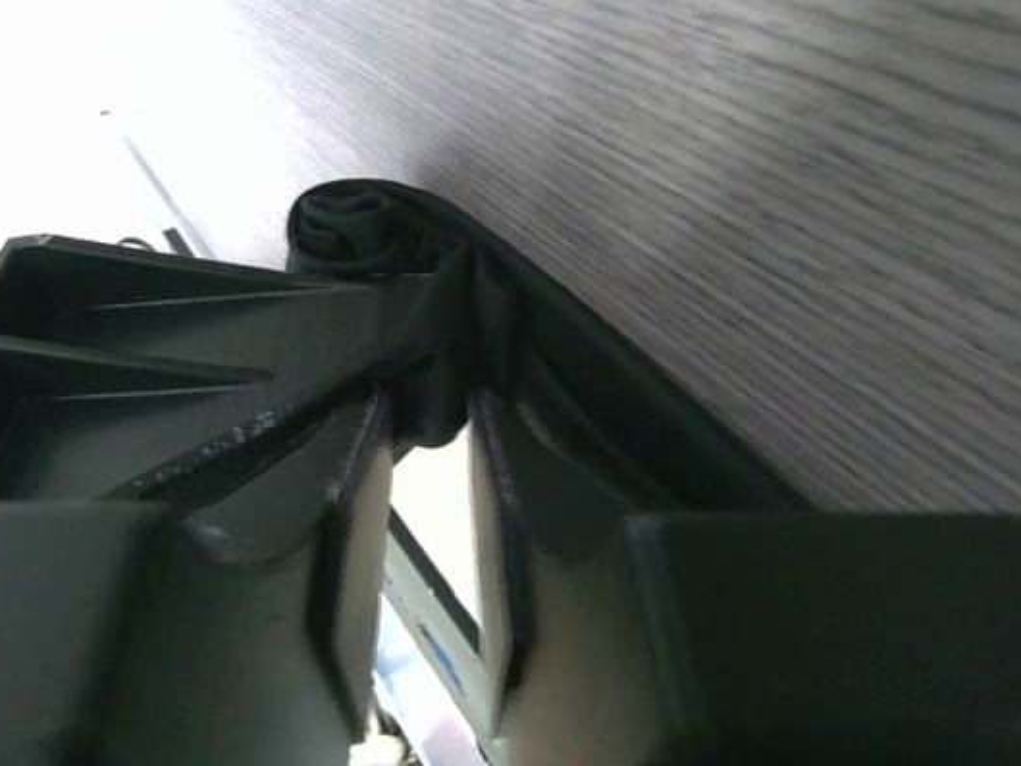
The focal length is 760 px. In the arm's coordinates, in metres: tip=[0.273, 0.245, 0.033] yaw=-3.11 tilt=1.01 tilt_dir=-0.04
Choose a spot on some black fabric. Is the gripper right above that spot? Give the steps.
Black fabric: pixel (492, 314)
Going straight down, the gripper lands at: (517, 349)
Gap right in the image ≈ 0.004 m
Gap up in the image ≈ 0.019 m
Image right, in the arm's axes = (cos(yaw), sin(yaw)) = (cos(-3.11), sin(-3.11)) = (-1.000, -0.032)
Image up, in the arm's axes = (-sin(yaw), cos(yaw)) = (0.032, -1.000)
Move = gap right · image right + gap up · image up = 0.004 · (-1.000, -0.032) + 0.019 · (0.032, -1.000) = (-0.003, -0.019) m
Target = tip + move = (0.273, 0.245) + (-0.003, -0.019) = (0.270, 0.226) m
Distance to move = √((-0.003)² + (-0.019)²) = 0.019 m
Lined up (within 0.02 m)? 0.019 < 0.02, so yes
